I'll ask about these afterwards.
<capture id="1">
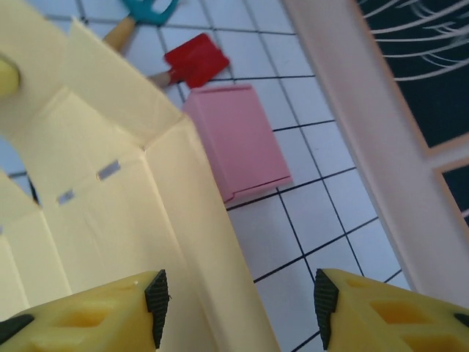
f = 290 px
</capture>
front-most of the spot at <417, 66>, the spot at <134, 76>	spot at <134, 76>
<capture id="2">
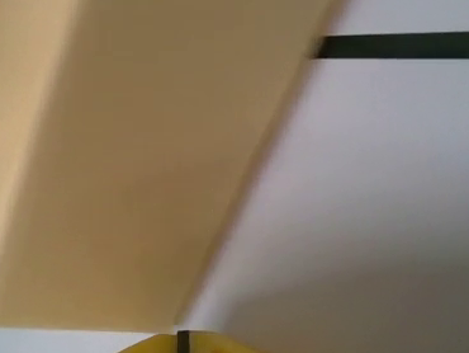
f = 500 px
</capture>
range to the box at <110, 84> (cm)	7.1
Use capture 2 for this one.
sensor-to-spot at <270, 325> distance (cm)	9.2
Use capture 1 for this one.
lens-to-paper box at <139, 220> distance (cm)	13.6
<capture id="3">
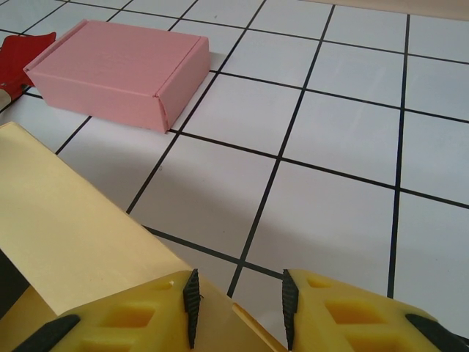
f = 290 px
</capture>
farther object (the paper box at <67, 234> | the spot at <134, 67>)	spot at <134, 67>
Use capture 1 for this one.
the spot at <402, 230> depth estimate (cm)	53.2
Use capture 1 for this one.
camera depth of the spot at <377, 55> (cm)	50.9
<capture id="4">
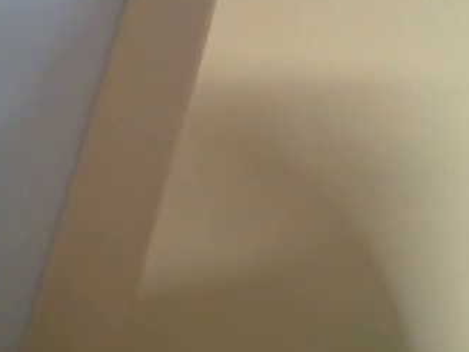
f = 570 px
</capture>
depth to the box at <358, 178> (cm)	10.9
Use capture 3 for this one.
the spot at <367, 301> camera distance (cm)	6.9
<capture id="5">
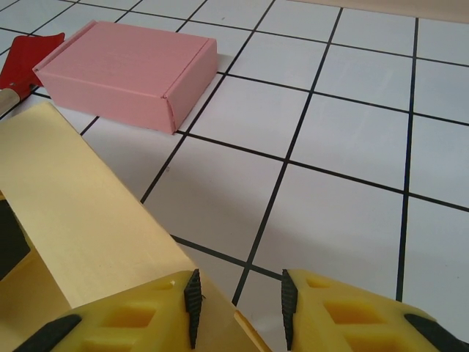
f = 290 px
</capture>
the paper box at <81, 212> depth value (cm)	11.3
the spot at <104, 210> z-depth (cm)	11.3
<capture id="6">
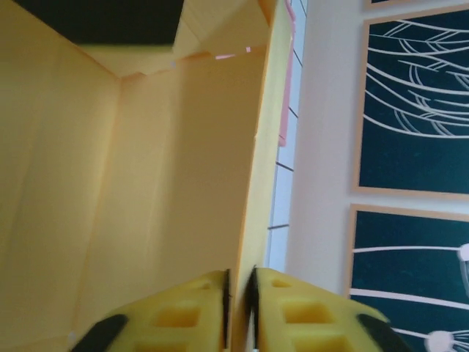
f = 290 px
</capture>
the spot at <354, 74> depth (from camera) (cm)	54.3
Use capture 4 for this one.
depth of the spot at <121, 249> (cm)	9.0
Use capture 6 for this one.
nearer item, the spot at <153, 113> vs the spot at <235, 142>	spot at <235, 142>
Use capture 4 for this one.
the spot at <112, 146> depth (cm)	10.3
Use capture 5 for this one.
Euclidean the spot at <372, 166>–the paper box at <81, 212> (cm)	22.6
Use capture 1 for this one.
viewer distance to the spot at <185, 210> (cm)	11.5
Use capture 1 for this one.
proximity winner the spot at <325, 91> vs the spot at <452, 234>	spot at <452, 234>
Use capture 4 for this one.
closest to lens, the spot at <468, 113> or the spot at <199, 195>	spot at <199, 195>
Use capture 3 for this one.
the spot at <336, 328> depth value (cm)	5.8
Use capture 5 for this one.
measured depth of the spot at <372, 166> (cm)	24.9
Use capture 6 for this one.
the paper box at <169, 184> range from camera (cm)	15.7
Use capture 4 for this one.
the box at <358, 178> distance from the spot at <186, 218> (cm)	3.8
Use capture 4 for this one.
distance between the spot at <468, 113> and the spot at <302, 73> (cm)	5.1
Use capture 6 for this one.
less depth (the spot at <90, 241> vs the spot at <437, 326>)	spot at <90, 241>
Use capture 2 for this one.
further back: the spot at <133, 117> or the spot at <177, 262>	spot at <177, 262>
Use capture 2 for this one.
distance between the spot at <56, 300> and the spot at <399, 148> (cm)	6.1
